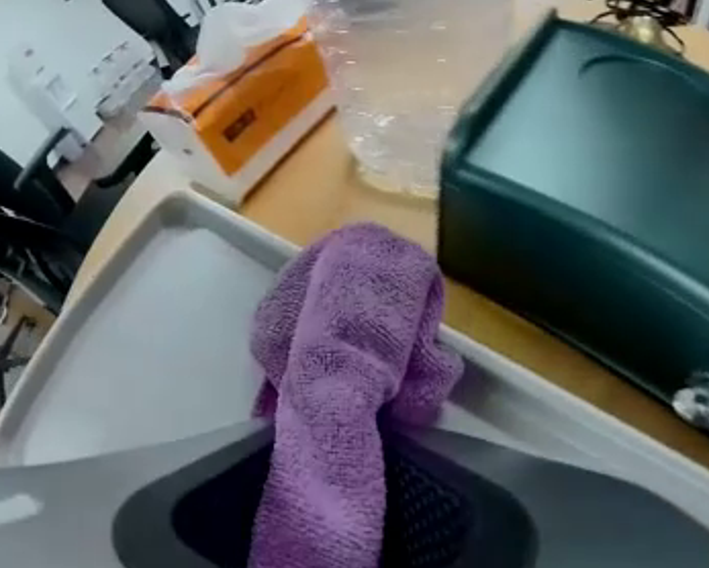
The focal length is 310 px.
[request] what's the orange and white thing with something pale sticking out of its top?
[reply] a tissue box
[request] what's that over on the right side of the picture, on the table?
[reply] it's a dark green box-like container with a smooth, shiny surface.
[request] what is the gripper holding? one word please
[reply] cloth
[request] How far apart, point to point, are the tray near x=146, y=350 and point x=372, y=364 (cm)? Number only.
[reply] 15.0
